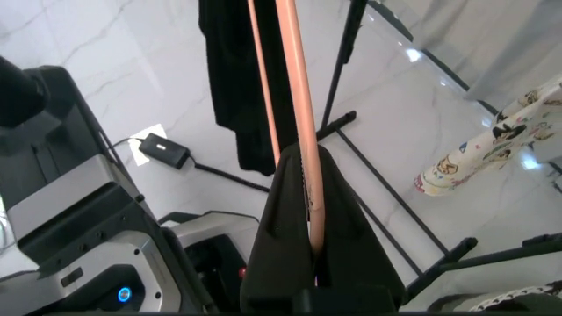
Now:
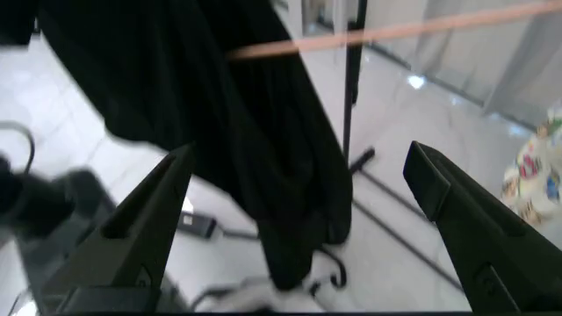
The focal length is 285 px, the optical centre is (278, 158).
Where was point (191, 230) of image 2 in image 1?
[164, 157]
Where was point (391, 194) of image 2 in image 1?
[360, 156]
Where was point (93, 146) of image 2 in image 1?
[69, 50]
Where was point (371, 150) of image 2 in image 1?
[353, 112]
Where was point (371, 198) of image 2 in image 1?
[341, 157]
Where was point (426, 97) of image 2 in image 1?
[418, 72]
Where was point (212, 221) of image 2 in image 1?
[186, 154]
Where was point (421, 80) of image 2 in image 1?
[419, 54]
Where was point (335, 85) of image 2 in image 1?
[333, 40]
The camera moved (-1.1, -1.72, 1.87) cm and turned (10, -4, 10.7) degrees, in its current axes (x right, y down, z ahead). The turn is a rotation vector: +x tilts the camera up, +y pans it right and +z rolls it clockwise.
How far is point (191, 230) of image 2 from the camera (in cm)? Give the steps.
Match in image 1: (164, 157)
Lens distortion: small
Without the rotation = (164, 157) rotated by (-10, 4, -10.7) degrees = (191, 226)
Disparity in y = 226 - 230 = -4 px, too small to triangulate
Estimated depth ≈ 120.5 cm
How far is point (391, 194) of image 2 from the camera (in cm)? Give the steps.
Match in image 1: (360, 156)
Lens distortion: small
Without the rotation = (360, 156) rotated by (-10, 4, -10.7) degrees = (386, 189)
Disparity in x = 386 - 391 = -5 px, too small to triangulate
Estimated depth ≈ 121.6 cm
